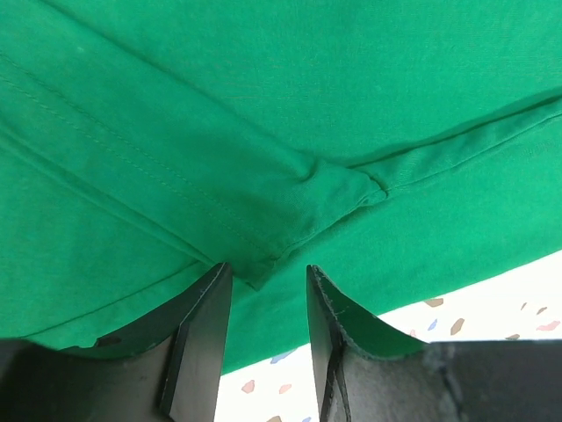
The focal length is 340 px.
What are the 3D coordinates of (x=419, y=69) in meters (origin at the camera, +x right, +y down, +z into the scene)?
(0.063, -0.068, 0.160)

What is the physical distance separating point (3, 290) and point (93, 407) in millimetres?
125

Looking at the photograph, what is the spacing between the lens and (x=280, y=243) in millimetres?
167

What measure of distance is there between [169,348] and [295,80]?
0.116 metres

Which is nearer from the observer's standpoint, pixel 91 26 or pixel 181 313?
pixel 181 313

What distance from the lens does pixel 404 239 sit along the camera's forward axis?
19.3cm

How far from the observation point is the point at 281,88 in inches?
5.64

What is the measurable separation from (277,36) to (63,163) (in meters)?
0.096

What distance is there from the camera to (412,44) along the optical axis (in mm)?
155

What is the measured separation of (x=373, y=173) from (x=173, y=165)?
9.4cm

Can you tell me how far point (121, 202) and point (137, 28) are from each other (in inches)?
2.56

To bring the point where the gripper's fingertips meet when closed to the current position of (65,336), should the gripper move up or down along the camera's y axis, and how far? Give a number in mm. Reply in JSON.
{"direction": "down", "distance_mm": 29}

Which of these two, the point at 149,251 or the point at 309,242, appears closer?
the point at 149,251

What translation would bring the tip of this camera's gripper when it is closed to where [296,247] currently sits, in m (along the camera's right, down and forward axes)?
(0.013, -0.008, 0.024)

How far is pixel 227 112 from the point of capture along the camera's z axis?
13.9 cm

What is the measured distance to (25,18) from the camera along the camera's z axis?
0.357 ft

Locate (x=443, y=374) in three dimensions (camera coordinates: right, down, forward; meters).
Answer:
(0.015, 0.015, 0.032)

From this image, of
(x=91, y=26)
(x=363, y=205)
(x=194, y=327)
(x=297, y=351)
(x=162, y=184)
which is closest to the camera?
(x=194, y=327)

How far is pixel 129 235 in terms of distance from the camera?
14.3 cm

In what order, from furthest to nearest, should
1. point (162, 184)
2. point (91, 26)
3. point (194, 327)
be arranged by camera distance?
point (162, 184), point (91, 26), point (194, 327)

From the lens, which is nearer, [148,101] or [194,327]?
[194,327]

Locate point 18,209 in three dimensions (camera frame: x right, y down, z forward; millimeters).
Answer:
(-101, -2, 128)

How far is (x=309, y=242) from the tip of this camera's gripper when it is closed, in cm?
3.4

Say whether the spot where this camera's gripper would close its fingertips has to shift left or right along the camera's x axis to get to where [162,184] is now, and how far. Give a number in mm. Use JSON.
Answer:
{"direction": "left", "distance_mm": 43}

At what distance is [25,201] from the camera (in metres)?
0.127

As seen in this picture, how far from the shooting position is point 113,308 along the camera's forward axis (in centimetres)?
15.1

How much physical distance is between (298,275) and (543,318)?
23.6 centimetres
